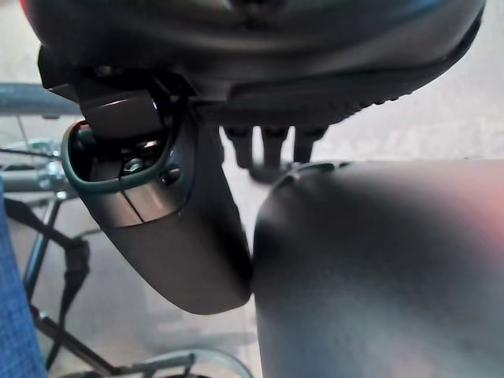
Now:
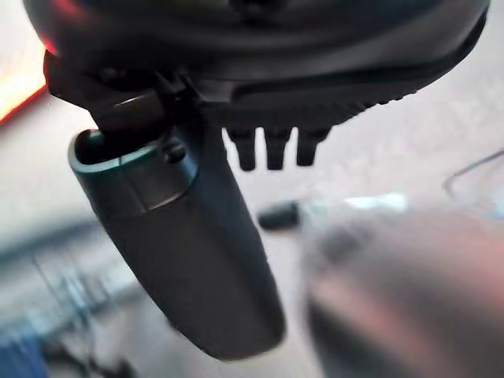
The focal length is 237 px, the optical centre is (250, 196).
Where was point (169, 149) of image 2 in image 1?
on the gripper
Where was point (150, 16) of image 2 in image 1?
on the gripper
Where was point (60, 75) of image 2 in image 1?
on the gripper
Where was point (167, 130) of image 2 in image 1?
on the gripper
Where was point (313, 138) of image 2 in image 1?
on the gripper
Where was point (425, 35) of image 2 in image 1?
on the gripper
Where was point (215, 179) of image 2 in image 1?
on the gripper
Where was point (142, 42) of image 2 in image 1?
on the gripper
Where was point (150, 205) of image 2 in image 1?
on the gripper
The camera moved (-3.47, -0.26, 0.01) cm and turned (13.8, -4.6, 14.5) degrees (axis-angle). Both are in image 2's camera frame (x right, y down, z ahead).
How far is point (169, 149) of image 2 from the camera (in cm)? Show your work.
Match in image 1: it moves with the camera, so can't triangulate
Estimated depth ≈ 5.3 cm
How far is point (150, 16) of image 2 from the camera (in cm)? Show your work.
Match in image 1: it moves with the camera, so can't triangulate
Estimated depth ≈ 3.9 cm
